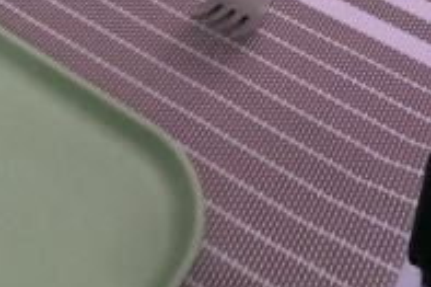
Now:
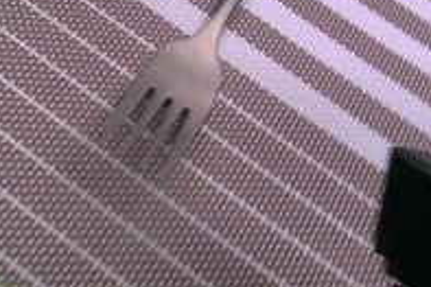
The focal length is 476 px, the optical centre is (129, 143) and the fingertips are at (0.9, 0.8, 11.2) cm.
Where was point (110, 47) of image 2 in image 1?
out of view
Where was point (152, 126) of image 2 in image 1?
[221, 29]
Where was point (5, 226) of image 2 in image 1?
[117, 88]
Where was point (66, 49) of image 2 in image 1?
out of view
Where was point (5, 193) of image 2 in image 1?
[115, 69]
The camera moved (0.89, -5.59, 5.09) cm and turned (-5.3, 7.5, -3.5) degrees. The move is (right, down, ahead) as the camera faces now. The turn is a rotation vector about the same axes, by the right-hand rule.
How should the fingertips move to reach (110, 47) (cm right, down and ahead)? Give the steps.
Match in image 1: out of view, so can't triangulate
Depth ≈ 14.4 cm
Right of the camera = (x - centre x) · depth / focal length = (110 - 129) · 14.4 / 476 = -0.6 cm
Down from the camera = (y - centre y) · depth / focal length = (47 - 143) · 14.4 / 476 = -2.9 cm
From the fingertips = (right, down, depth) - fingertips = (-0.6, -2.9, 14.4) - (0.9, 0.8, 11.2) = (-1.5, -3.7, 3.2) cm
Is that point where the fingertips would close? no
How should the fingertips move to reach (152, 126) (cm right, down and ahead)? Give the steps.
Match in image 1: (221, 29)
Lens distortion: small
Without the rotation = (221, 29) rotated by (5.3, -7.5, 3.5) degrees = (167, -12)
Parallax in y = -12 - 126 = -138 px
Pixels from centre = -12 - 143 = -155 px
Depth = (focal length · move down - pixels from centre · move ahead) / parallax = (476 · (-5.59) - (-155) · 5.09) / (-138) = (-2660.84 - (-788.95)) / (-138) = -1871.89 / (-138) = 13.6 cm
Right of the camera = (x - centre x) · depth / focal length = (152 - 129) · 13.6 / 476 = 0.7 cm
Down from the camera = (y - centre y) · depth / focal length = (126 - 143) · 13.6 / 476 = -0.5 cm
From the fingertips = (right, down, depth) - fingertips = (0.7, -0.5, 13.6) - (0.9, 0.8, 11.2) = (-0.2, -1.3, 2.4) cm
Is that point where the fingertips would close? no
